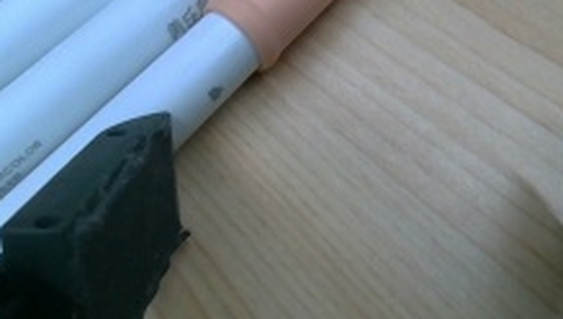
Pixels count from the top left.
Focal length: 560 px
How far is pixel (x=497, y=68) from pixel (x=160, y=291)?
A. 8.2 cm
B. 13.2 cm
A
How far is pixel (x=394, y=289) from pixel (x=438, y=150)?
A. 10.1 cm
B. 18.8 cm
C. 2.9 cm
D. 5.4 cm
C
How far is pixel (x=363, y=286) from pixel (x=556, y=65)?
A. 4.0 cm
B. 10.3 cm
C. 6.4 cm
C
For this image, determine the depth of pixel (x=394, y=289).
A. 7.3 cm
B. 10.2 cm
B
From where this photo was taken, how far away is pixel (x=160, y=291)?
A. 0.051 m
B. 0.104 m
B
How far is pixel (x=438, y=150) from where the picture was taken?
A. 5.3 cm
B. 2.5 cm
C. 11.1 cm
C
